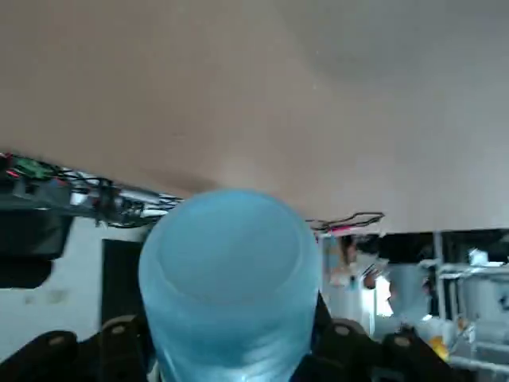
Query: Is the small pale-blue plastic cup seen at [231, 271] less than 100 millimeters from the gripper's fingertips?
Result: Yes.
